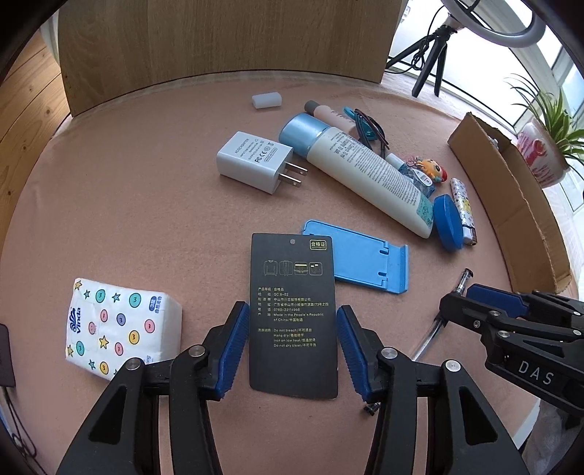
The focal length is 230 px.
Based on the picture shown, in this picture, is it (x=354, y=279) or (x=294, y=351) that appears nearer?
(x=294, y=351)

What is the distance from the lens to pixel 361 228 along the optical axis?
159 mm

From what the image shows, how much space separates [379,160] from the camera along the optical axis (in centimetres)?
15.7

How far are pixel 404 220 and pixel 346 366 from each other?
11.1cm

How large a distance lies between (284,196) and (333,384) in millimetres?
129

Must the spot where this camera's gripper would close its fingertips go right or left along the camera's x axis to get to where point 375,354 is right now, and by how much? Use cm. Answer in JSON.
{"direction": "right", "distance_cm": 3.3}

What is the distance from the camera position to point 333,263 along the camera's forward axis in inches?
5.25

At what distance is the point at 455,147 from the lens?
0.762ft

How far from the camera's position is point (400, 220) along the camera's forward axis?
15.6 cm

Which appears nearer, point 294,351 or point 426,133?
point 294,351

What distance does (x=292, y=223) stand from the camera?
0.152 metres

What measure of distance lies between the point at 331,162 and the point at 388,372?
139mm

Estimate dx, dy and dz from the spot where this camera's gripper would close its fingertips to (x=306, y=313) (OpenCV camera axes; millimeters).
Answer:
(7, 1, -9)

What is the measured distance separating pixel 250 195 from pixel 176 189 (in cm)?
5.9

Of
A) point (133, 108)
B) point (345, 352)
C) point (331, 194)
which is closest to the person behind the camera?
point (345, 352)

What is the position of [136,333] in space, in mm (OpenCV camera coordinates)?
(-76, 41, 83)

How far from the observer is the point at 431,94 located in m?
0.355

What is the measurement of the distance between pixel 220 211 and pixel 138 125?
16.8 cm

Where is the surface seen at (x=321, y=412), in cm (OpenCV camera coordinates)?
(1.7, 9.6, 10.6)

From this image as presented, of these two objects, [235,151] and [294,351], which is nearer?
[294,351]

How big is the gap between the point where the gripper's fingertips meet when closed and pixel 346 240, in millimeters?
56

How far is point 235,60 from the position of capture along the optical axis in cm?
23.3

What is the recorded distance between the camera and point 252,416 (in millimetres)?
100

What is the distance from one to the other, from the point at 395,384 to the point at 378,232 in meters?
0.121

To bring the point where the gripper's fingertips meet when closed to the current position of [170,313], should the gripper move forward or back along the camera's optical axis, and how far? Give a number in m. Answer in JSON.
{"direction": "back", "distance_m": 0.032}

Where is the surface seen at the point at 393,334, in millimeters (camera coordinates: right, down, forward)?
(67, 56, 131)

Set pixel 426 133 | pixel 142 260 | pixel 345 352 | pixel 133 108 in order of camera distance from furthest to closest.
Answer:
pixel 426 133, pixel 133 108, pixel 142 260, pixel 345 352
